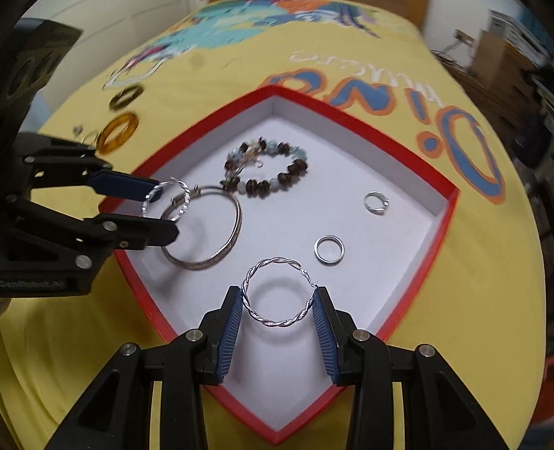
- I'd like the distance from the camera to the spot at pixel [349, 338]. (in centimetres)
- around 6.6 cm
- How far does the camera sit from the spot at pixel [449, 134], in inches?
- around 8.4 in
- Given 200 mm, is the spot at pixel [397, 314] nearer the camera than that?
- yes
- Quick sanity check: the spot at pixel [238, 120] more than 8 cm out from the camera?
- yes
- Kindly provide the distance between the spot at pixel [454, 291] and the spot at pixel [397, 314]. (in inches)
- around 3.1 in
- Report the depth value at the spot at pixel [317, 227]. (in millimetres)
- around 162 mm
